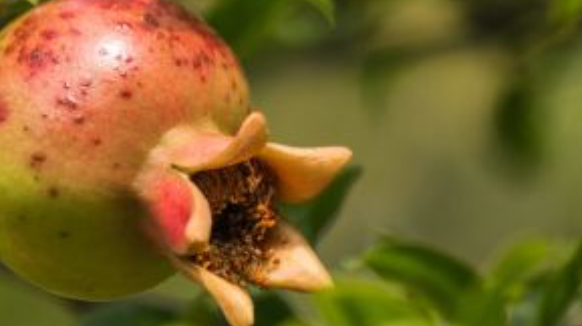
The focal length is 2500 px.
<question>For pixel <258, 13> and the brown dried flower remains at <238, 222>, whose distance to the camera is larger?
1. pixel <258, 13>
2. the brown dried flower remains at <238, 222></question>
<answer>1</answer>
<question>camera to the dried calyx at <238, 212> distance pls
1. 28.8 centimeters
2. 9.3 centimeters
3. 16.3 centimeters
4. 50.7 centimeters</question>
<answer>4</answer>
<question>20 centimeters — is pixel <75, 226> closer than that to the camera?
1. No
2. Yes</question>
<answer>1</answer>
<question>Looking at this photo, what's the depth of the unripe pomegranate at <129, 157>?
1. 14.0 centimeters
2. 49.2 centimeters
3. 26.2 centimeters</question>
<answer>2</answer>
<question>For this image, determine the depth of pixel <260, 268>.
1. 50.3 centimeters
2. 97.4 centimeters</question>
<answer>1</answer>
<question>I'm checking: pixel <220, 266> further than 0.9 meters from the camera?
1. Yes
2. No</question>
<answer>2</answer>
